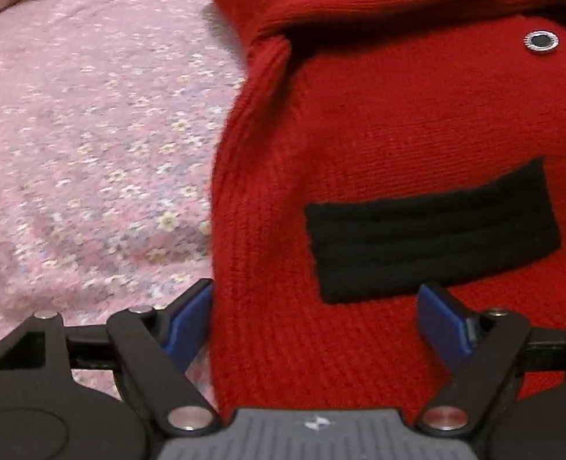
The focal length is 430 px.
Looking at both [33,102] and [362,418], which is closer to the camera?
[362,418]

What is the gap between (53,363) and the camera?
0.075 meters

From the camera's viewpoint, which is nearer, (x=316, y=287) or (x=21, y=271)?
(x=316, y=287)

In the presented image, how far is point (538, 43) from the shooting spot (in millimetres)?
212

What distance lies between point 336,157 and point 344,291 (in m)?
0.065

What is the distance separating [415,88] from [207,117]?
0.392 feet

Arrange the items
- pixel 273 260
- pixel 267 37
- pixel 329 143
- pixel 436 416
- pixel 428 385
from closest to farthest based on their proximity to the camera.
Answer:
1. pixel 436 416
2. pixel 428 385
3. pixel 273 260
4. pixel 329 143
5. pixel 267 37

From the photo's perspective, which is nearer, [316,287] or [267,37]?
[316,287]

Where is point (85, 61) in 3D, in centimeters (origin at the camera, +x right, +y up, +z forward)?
(-18.0, 14.6, 33.8)

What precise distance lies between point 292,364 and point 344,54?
17.6 centimetres

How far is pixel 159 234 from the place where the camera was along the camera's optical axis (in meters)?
0.200

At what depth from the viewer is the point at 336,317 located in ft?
0.522

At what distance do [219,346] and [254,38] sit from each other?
17.4 centimetres

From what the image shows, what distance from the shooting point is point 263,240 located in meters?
0.169

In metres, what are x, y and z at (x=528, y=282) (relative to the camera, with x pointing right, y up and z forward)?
(0.104, -0.024, 0.164)

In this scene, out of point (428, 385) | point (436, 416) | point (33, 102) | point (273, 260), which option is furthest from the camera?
point (33, 102)

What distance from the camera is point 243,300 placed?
15.3cm

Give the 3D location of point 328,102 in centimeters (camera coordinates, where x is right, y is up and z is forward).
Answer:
(2.3, 6.5, 21.5)

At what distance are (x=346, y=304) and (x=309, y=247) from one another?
0.097 ft

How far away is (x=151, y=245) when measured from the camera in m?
0.198

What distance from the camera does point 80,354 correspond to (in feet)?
0.300

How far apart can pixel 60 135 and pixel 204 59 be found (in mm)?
117

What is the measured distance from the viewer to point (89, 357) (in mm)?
92
